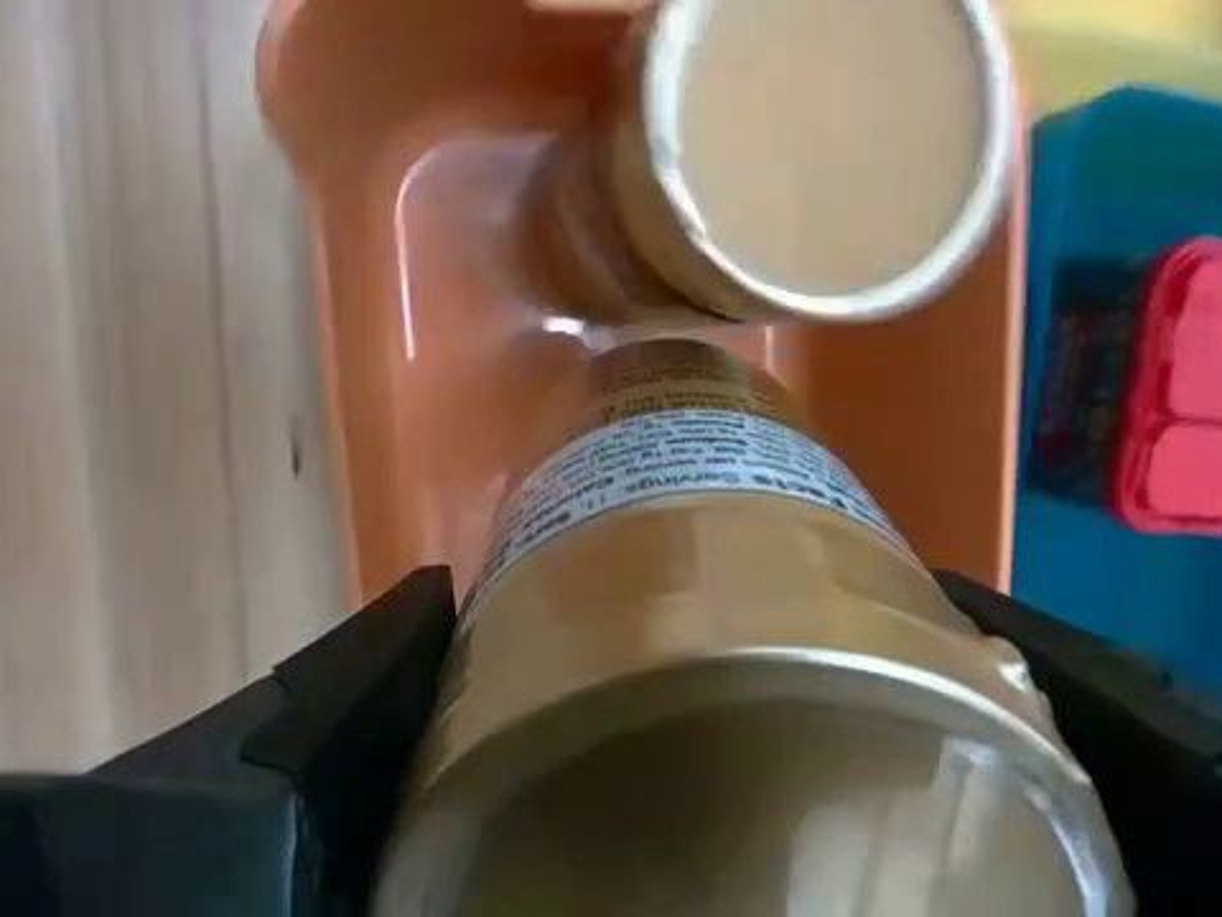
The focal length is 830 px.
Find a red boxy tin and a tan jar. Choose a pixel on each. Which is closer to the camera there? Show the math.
Red boxy tin: pixel (1182, 342), depth ≈ 18.5 cm
Tan jar: pixel (742, 737), depth ≈ 6.0 cm
Depths: 6.0 < 18.5
Closer: tan jar
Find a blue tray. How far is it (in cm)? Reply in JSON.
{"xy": [1167, 166], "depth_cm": 21.0}
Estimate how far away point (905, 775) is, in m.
0.060
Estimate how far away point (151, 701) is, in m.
0.221
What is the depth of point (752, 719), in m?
0.060
